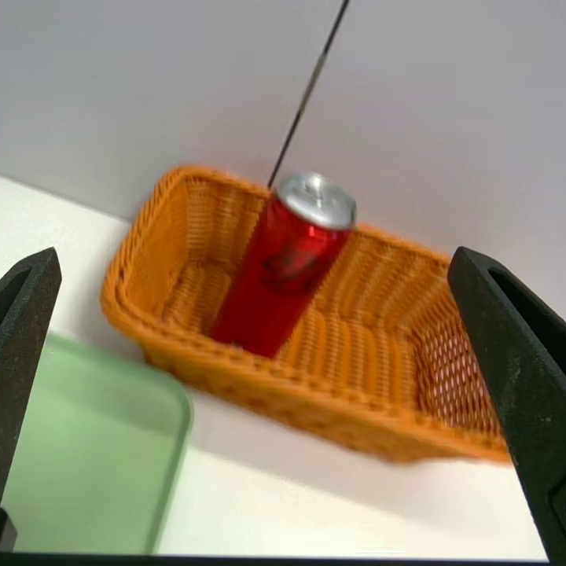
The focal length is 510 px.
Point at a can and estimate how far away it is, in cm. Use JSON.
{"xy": [303, 229], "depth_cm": 29.4}
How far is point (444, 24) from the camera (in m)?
0.333
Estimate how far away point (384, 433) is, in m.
0.338
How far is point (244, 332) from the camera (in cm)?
35.6
